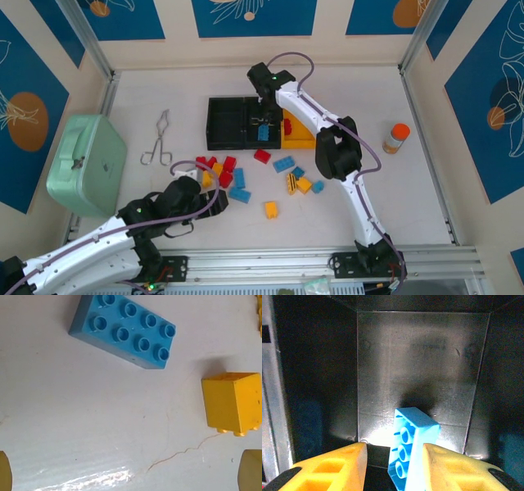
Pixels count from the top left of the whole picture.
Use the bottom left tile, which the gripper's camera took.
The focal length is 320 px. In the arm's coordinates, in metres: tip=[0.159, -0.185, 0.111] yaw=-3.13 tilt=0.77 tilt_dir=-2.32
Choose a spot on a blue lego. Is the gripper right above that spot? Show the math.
Blue lego: pixel (123, 325)
Where the gripper would land: (25, 425)
Gap right in the picture: about 0.052 m
Gap up in the picture: about 0.057 m
Picture right, in the arm's axes = (cos(yaw), sin(yaw)) = (cos(-3.13), sin(-3.13)) = (-1.000, -0.012)
Picture up, in the arm's axes = (-sin(yaw), cos(yaw)) = (0.012, -1.000)
Move = gap right * picture right + gap up * picture up = 0.052 * (-1.000, -0.012) + 0.057 * (0.012, -1.000) = (-0.051, -0.058) m
New position = tip + move = (0.159, -0.185) + (-0.051, -0.058) = (0.108, -0.243) m
Length of the move = sqrt((-0.051)^2 + (-0.058)^2) = 0.077 m
Lined up (within 0.02 m)? 0.077 >= 0.02, so no
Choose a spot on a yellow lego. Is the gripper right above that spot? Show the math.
Yellow lego: pixel (233, 402)
Where the gripper would land: (25, 425)
Gap right in the picture: about 0.139 m
Gap up in the picture: about 0.007 m
Picture right, in the arm's axes = (cos(yaw), sin(yaw)) = (cos(-3.13), sin(-3.13)) = (-1.000, -0.012)
Picture up, in the arm's axes = (-sin(yaw), cos(yaw)) = (0.012, -1.000)
Move = gap right * picture right + gap up * picture up = 0.139 * (-1.000, -0.012) + 0.007 * (0.012, -1.000) = (-0.139, -0.009) m
New position = tip + move = (0.159, -0.185) + (-0.139, -0.009) = (0.020, -0.194) m
Length of the move = sqrt((-0.139)^2 + (-0.009)^2) = 0.139 m
Lined up (within 0.02 m)? 0.139 >= 0.02, so no
